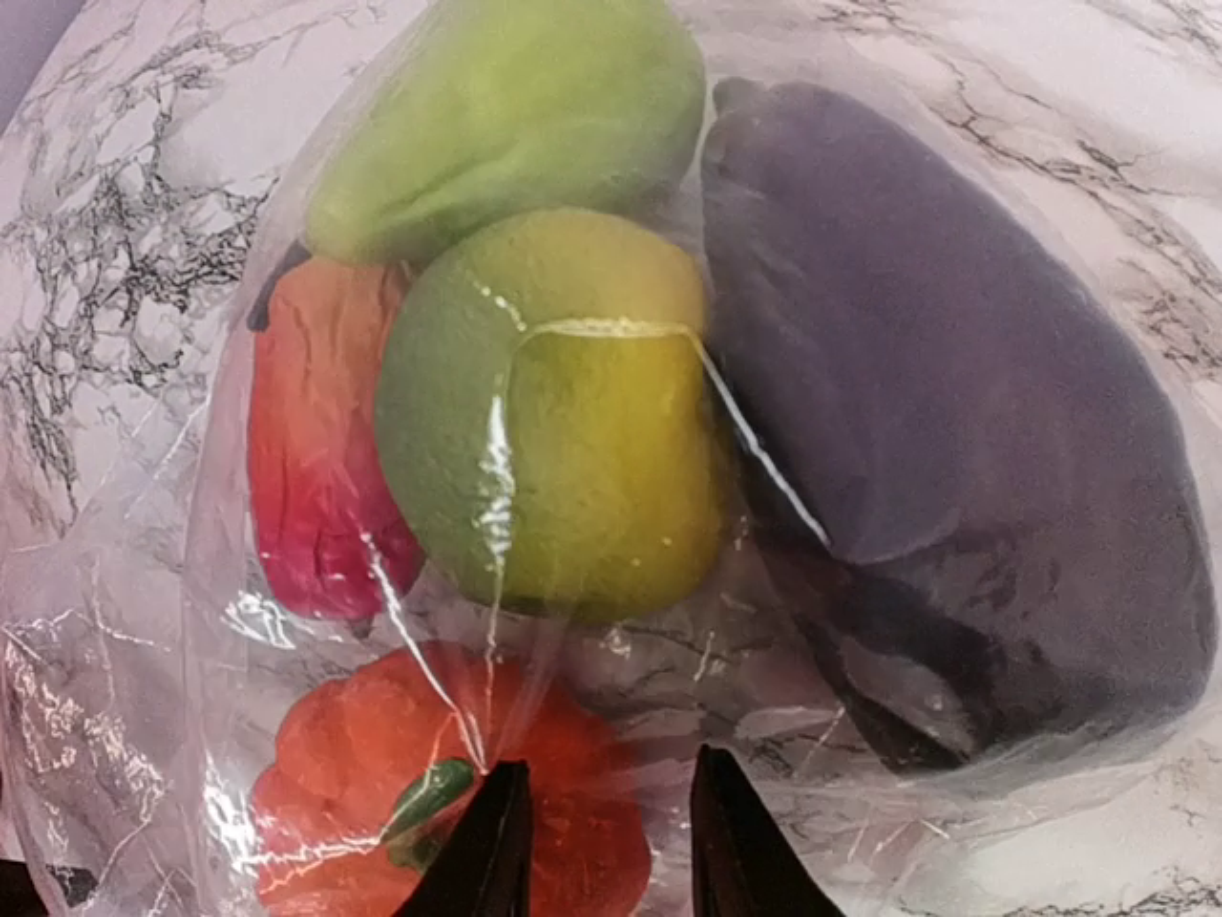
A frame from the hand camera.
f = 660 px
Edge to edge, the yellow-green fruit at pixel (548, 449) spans 5 cm.
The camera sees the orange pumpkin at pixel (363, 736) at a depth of 11 cm.
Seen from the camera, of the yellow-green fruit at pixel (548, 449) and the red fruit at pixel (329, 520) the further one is the red fruit.
